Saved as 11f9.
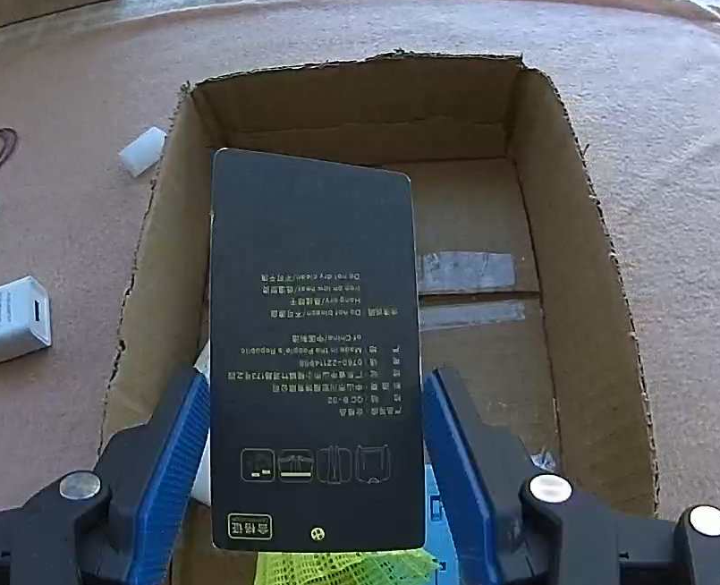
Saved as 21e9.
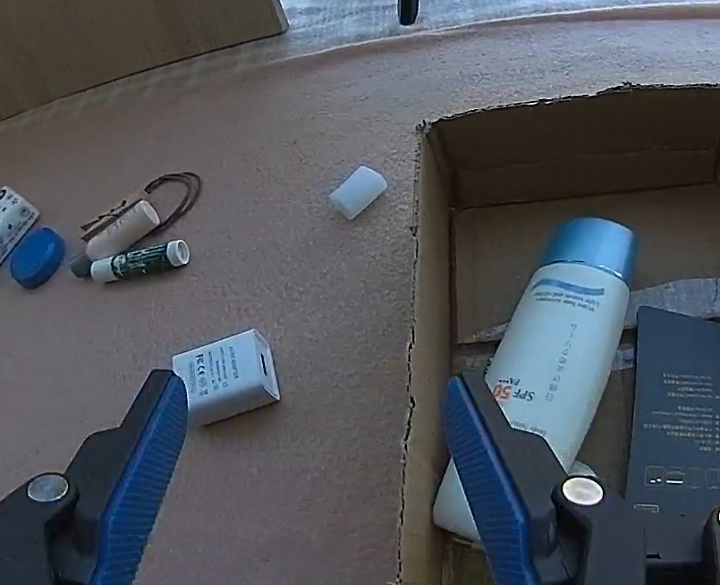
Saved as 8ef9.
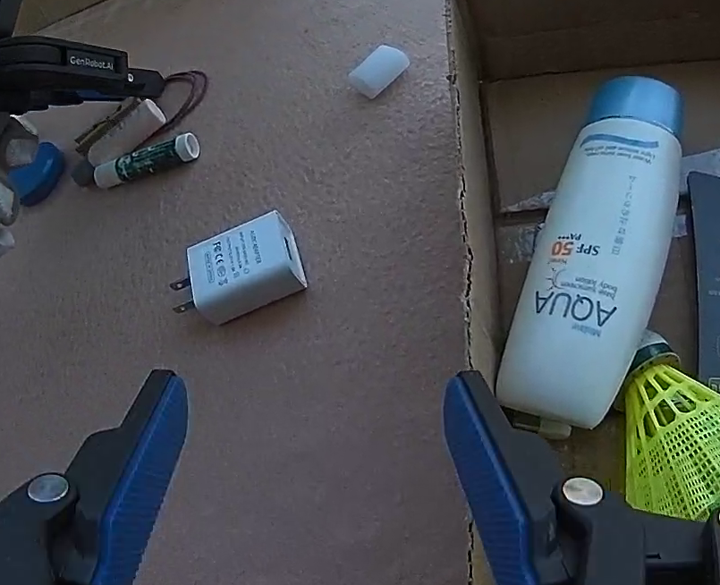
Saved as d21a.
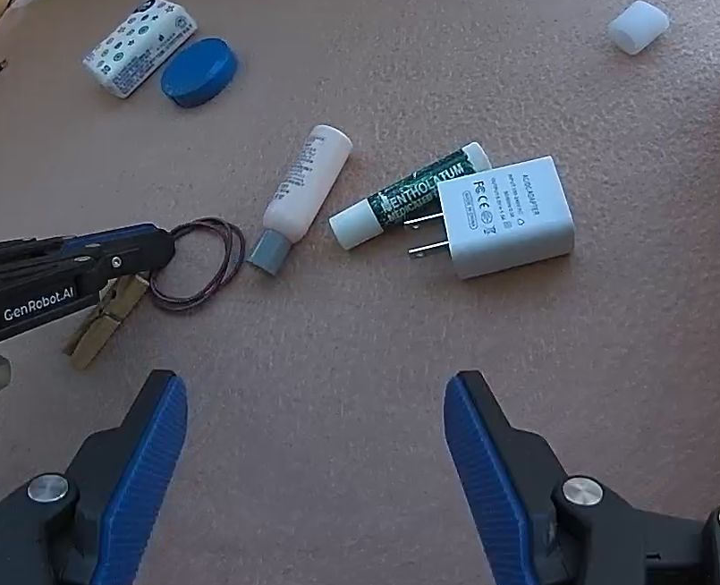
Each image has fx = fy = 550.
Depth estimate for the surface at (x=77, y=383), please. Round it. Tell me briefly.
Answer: 26 centimetres or so.
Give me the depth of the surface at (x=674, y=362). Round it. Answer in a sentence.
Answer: That's 17 centimetres.
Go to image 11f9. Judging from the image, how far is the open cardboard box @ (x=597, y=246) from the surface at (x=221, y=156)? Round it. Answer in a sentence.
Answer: The distance is about 13 centimetres.
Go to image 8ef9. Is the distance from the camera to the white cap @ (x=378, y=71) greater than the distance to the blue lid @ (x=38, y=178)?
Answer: no
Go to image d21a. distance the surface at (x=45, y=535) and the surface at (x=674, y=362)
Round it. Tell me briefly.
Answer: Roughly 19 centimetres in a straight line.
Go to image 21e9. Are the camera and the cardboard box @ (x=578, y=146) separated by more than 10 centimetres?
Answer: yes
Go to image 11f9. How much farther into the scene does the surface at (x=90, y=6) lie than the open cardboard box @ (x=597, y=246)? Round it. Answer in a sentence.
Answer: The surface at (x=90, y=6) sits 22 centimetres further back.
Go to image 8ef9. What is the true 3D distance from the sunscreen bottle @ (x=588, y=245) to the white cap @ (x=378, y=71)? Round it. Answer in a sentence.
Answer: I'd say 16 centimetres.
